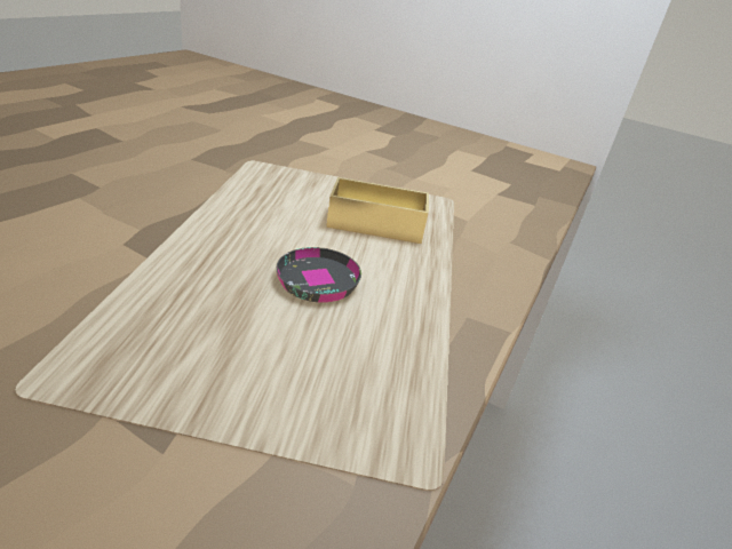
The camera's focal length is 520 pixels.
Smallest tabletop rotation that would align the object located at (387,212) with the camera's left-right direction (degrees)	6
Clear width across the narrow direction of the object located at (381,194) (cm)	5.2
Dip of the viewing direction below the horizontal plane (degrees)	33
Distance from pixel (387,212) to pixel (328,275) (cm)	12.1
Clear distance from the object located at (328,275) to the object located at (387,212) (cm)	7.1
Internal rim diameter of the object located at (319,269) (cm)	8.3
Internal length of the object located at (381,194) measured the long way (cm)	11.0
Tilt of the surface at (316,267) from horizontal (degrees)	0
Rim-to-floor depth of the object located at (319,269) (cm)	1.0
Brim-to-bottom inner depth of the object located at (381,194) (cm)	3.9
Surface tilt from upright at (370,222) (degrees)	0
